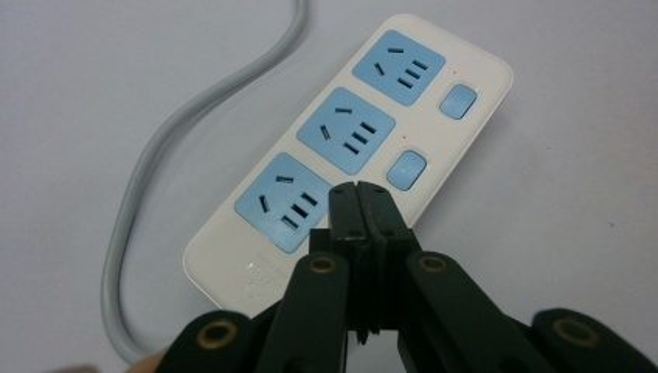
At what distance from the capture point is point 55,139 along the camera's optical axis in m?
0.199

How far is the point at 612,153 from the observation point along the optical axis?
0.170m

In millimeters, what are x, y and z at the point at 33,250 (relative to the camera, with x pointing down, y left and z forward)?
(35, 156, 177)

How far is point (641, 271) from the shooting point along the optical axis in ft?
0.495

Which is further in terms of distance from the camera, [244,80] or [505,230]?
[244,80]

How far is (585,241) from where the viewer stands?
157 mm

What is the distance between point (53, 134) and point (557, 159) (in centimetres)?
28.5

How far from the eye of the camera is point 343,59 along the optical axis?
0.202 metres

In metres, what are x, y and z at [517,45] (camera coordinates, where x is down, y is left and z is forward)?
(-0.082, -0.112, 0.196)

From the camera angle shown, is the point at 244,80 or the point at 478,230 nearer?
the point at 478,230

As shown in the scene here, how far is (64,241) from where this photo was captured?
17.7 cm

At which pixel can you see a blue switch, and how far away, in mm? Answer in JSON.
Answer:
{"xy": [405, 170], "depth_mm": 145}

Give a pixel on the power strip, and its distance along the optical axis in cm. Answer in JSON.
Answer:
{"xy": [353, 146], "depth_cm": 15.0}

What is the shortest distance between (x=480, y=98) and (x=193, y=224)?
0.154 meters

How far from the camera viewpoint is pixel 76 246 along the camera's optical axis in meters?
0.176

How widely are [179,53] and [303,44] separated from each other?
80 mm

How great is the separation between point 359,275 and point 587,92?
0.605 feet

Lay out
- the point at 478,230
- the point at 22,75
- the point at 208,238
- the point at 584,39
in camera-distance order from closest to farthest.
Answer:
the point at 208,238, the point at 478,230, the point at 584,39, the point at 22,75

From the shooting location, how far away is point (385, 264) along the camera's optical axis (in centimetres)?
7.9
